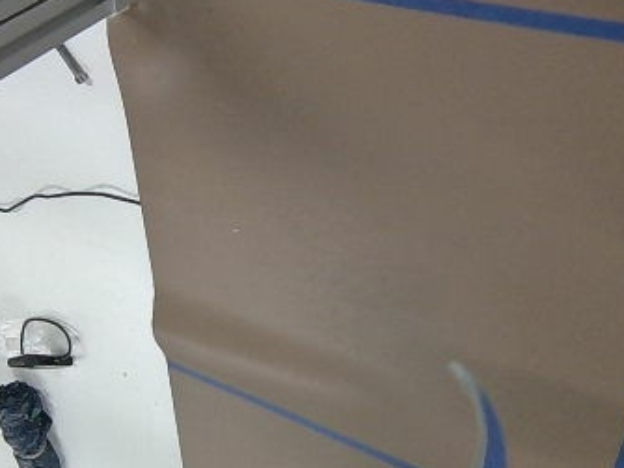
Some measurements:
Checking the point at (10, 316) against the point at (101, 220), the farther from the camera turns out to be the point at (10, 316).
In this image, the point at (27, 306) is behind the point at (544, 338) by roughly 52.8 cm.
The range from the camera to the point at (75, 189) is 90.8 cm.
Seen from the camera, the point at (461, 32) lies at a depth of 48.3 cm.
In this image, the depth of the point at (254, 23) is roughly 54.6 cm.
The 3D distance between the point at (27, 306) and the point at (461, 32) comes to 79.2 cm.
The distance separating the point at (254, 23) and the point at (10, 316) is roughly 74.2 cm.
